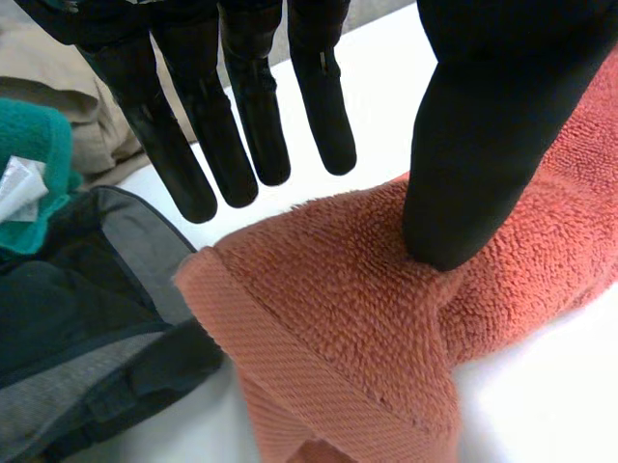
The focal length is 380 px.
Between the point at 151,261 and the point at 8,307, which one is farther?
the point at 151,261

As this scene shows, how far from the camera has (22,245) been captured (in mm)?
248

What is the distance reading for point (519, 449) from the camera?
5.28 inches

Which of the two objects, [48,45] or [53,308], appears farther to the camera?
[48,45]

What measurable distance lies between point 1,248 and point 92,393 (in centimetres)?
15.7

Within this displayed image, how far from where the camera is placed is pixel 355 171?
291 millimetres

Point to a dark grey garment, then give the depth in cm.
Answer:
(88, 329), 14.8 cm

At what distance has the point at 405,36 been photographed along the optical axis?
483 millimetres

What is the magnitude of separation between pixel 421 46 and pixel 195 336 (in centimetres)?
41.8

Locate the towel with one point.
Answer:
(338, 309)

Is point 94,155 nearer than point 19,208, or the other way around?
point 19,208

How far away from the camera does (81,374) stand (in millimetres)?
131

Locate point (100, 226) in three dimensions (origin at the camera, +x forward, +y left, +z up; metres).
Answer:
(0.289, 0.160, 0.006)

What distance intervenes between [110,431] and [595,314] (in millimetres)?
226

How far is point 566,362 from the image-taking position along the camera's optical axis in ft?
0.49

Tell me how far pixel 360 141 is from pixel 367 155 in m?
0.03

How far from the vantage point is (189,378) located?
16.2 cm

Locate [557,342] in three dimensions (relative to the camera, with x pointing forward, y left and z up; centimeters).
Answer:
(15.5, -10.2, -4.5)

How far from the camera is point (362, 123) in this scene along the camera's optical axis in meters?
0.34
